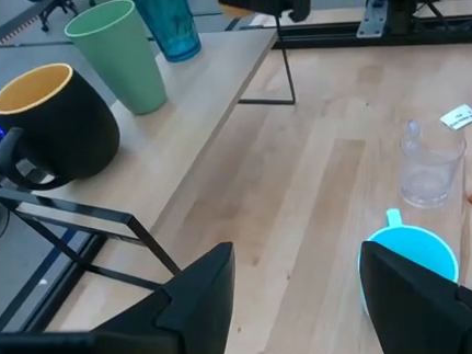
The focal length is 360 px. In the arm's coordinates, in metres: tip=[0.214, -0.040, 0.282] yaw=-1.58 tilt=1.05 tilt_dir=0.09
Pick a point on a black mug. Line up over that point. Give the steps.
Black mug: at (50, 111)
Where the gripper would land: below the picture
Error right in the picture ≈ -0.235 m
Error up in the picture ≈ 0.229 m
Picture right, in the arm's axes = (cos(yaw), sin(yaw)) = (cos(-1.58), sin(-1.58)) = (-0.009, -1.000)
Picture up, in the arm's axes = (-sin(yaw), cos(yaw)) = (1.000, -0.009)
Move = error right × picture right + error up × picture up = -0.235 × (-0.009, -1.000) + 0.229 × (1.000, -0.009) = (0.231, 0.233) m
Target = tip + move = (0.214, -0.040) + (0.231, 0.233) = (0.445, 0.193) m
Length of the move = √(0.231² + 0.233²) = 0.328 m
Lined up to begin with (within 0.02 m)? 0.328 ≥ 0.02, so no
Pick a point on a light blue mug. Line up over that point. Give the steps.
Light blue mug: at (409, 240)
Where the gripper would land: below the picture
Error right in the picture ≈ 0.094 m
Error up in the picture ≈ 0.139 m
Picture right, in the arm's axes = (cos(yaw), sin(yaw)) = (cos(-1.58), sin(-1.58)) = (-0.009, -1.000)
Picture up, in the arm's axes = (-sin(yaw), cos(yaw)) = (1.000, -0.009)
Move = error right × picture right + error up × picture up = 0.094 × (-0.009, -1.000) + 0.139 × (1.000, -0.009) = (0.138, -0.095) m
Target = tip + move = (0.214, -0.040) + (0.138, -0.095) = (0.352, -0.135) m
Length of the move = √(0.138² + (-0.095)²) = 0.168 m
Lined up to begin with (within 0.02 m)? 0.168 ≥ 0.02, so no
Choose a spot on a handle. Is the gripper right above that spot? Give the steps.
Handle: at (9, 157)
Where the gripper would land: below the picture
Error right in the picture ≈ -0.277 m
Error up in the picture ≈ 0.191 m
Picture right, in the arm's axes = (cos(yaw), sin(yaw)) = (cos(-1.58), sin(-1.58)) = (-0.009, -1.000)
Picture up, in the arm's axes = (-sin(yaw), cos(yaw)) = (1.000, -0.009)
Move = error right × picture right + error up × picture up = -0.277 × (-0.009, -1.000) + 0.191 × (1.000, -0.009) = (0.193, 0.275) m
Target = tip + move = (0.214, -0.040) + (0.193, 0.275) = (0.407, 0.235) m
Length of the move = √(0.193² + 0.275²) = 0.336 m
Lined up (within 0.02 m)? 0.336 ≥ 0.02, so no
